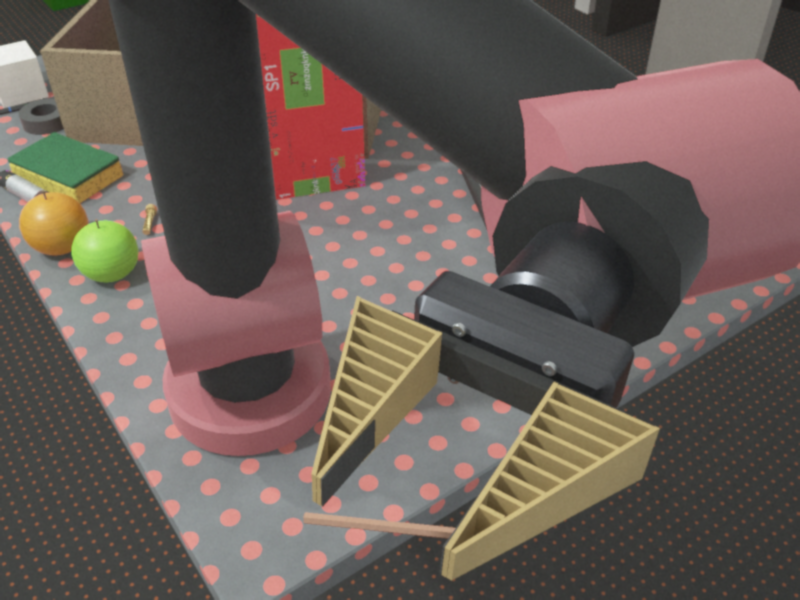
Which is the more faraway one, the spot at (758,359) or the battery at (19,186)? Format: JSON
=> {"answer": "spot at (758,359)"}
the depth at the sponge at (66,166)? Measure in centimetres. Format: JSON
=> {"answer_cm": 94.4}
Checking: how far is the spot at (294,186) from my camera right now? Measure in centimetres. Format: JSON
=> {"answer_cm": 93.4}
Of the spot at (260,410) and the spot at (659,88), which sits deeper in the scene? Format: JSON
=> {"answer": "spot at (260,410)"}
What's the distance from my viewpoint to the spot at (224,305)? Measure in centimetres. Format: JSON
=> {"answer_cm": 58.9}
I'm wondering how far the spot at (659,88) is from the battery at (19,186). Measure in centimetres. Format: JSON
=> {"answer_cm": 78.8}
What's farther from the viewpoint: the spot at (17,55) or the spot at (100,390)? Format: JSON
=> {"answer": "spot at (17,55)"}
